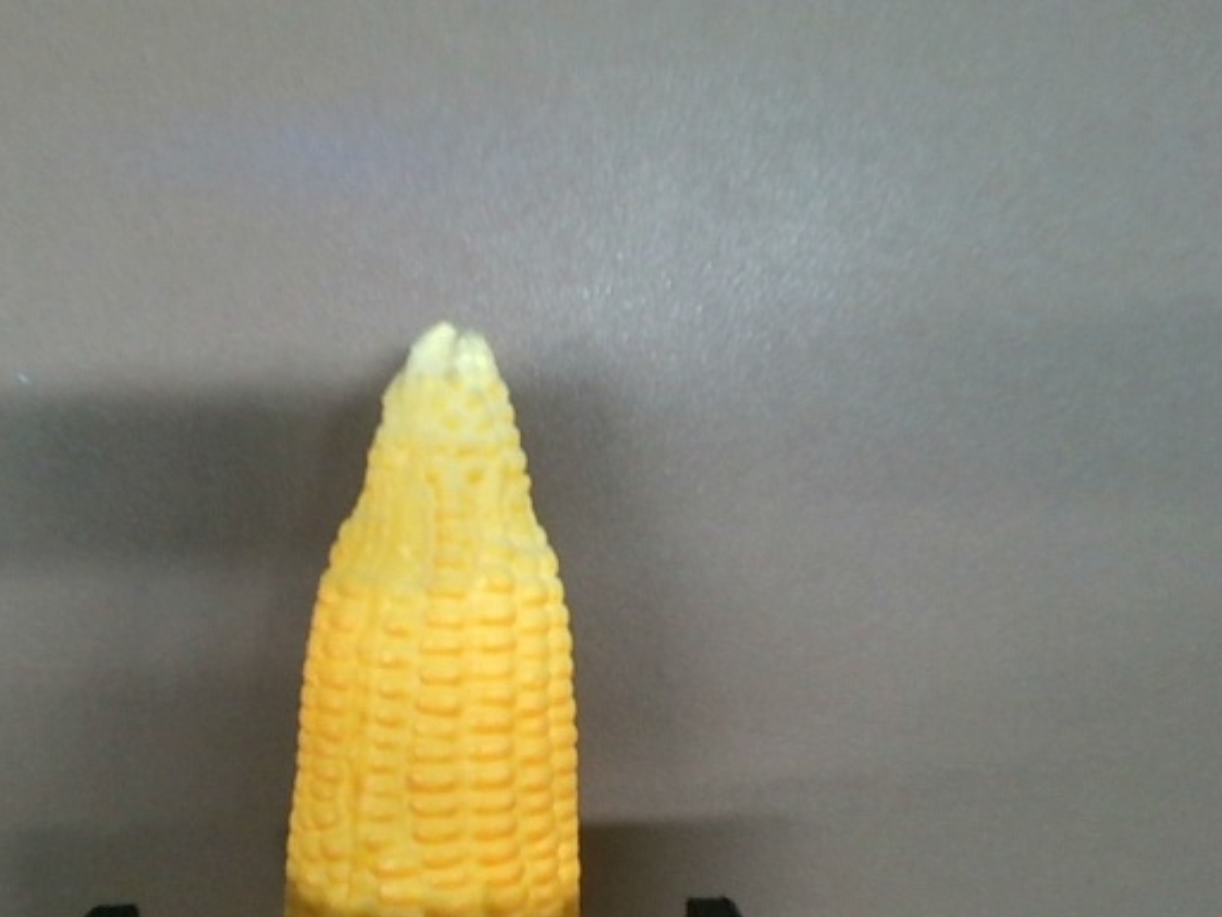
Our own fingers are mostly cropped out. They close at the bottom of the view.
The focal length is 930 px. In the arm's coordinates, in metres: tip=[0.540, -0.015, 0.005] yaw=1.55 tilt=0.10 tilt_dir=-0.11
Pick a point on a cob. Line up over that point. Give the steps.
Cob: at (430, 810)
Where the gripper would land: (417, 913)
Offset right in the image ≈ 0.004 m
Offset up in the image ≈ 0.033 m
Image right, in the arm's axes = (cos(yaw), sin(yaw)) = (cos(1.55), sin(1.55)) = (0.021, 1.000)
Image up, in the arm's axes = (-sin(yaw), cos(yaw)) = (-1.000, 0.021)
Move = offset right × image right + offset up × image up = 0.004 × (0.021, 1.000) + 0.033 × (-1.000, 0.021) = (-0.033, 0.005) m
Target = tip + move = (0.540, -0.015) + (-0.033, 0.005) = (0.507, -0.010) m
Length of the move = √((-0.033)² + 0.005²) = 0.033 m
Already lined up (within 0.02 m)? 0.033 ≥ 0.02, so no
